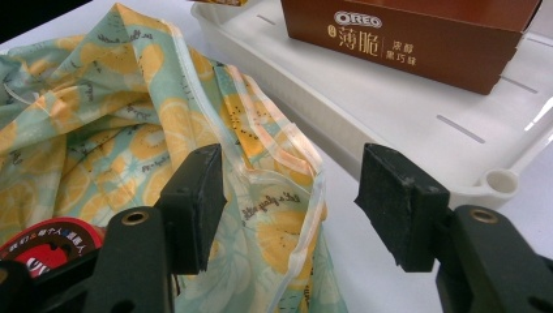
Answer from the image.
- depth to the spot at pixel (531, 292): 47 mm
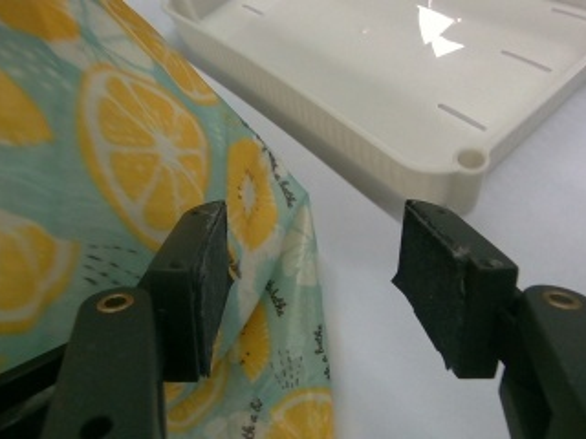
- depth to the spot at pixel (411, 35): 302 mm
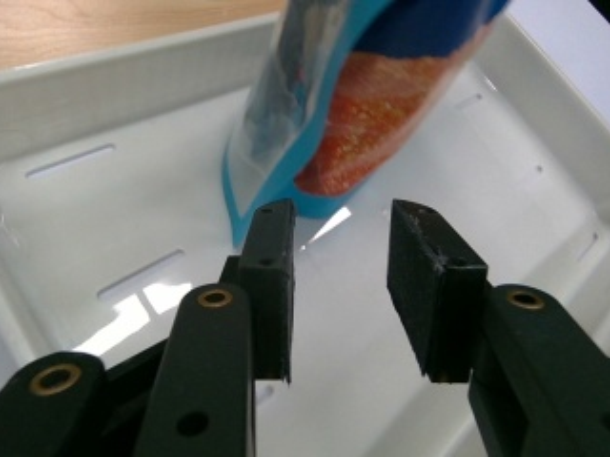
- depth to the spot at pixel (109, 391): 62 mm
